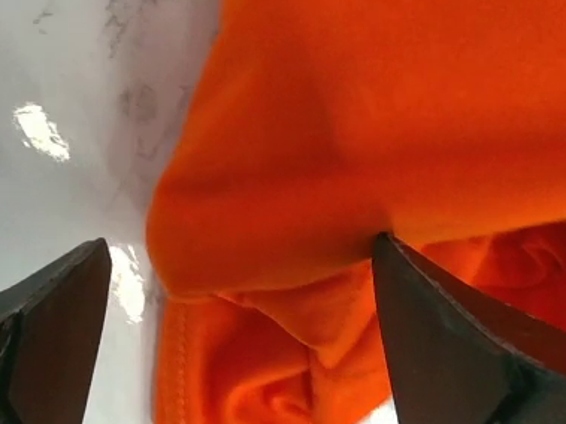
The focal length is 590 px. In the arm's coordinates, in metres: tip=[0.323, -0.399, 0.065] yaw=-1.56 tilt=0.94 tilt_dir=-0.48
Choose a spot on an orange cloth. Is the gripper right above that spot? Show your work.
Orange cloth: at (463, 57)
Spot straight below the gripper: (230, 251)
Gap right in the image ≈ 0.041 m
Gap up in the image ≈ 0.049 m
Image right, in the arm's axes = (cos(yaw), sin(yaw)) = (cos(-1.56), sin(-1.56)) = (0.011, -1.000)
Image up, in the arm's axes = (-sin(yaw), cos(yaw)) = (1.000, 0.011)
Move = gap right * image right + gap up * image up = 0.041 * (0.011, -1.000) + 0.049 * (1.000, 0.011) = (0.049, -0.040) m
Goal = tip + move = (0.323, -0.399) + (0.049, -0.040) = (0.372, -0.439) m
Distance to move = sqrt(0.049^2 + (-0.040)^2) = 0.063 m
Lined up (within 0.02 m)? 0.063 >= 0.02, so no
